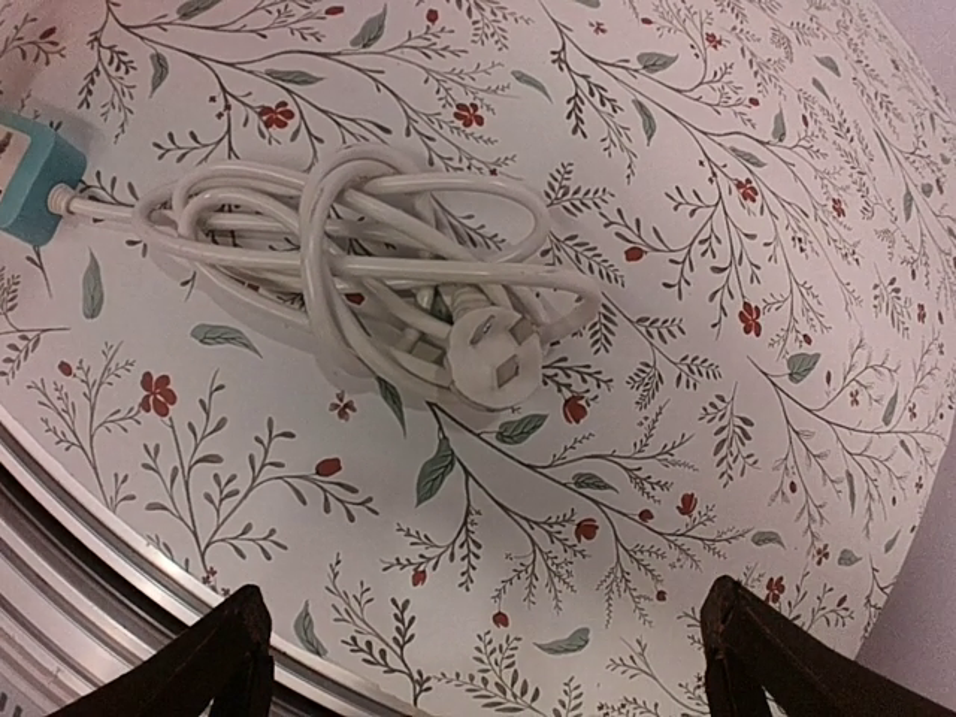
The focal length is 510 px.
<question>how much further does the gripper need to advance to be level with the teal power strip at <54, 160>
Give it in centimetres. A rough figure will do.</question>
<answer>11 centimetres</answer>
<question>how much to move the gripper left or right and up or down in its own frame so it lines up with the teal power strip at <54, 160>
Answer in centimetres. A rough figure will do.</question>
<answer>Left by 18 centimetres, up by 10 centimetres</answer>
